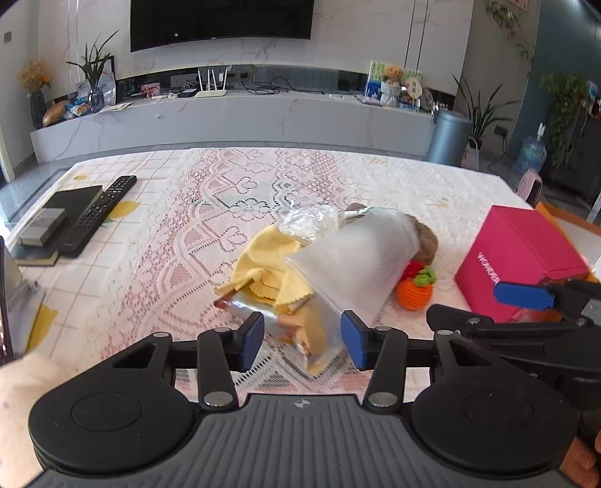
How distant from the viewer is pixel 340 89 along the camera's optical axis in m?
1.69

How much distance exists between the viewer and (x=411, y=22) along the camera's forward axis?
1.31 m

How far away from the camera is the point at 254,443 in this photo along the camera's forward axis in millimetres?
47

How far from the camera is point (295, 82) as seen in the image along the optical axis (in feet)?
5.38

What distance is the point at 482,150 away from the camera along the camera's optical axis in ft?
6.55

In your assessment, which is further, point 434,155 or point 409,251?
point 434,155

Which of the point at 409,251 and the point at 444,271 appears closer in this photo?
the point at 409,251

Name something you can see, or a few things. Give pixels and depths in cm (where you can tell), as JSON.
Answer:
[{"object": "dark book", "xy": [73, 199], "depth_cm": 38.5}, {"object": "frosted white pouch", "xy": [357, 263], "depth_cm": 25.0}, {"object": "crinkled clear bag", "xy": [312, 223]}, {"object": "metal stand", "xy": [14, 285]}, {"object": "remote", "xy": [99, 213], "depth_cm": 35.4}, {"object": "orange fruit", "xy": [415, 291], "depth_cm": 27.1}]

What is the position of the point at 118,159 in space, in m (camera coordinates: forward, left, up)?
(0.531, 0.431, 0.218)

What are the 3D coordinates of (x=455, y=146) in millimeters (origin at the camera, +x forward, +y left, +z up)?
(1513, -976, 673)

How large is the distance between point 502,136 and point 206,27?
8.200ft

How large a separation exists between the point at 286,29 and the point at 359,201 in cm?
153.6

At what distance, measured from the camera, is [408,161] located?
2.024 ft

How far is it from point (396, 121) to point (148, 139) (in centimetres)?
162.3

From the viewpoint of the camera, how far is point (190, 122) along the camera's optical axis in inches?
59.46

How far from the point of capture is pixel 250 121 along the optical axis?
1.56 m

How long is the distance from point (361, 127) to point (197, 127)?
104.0cm

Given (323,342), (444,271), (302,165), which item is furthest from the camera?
(302,165)
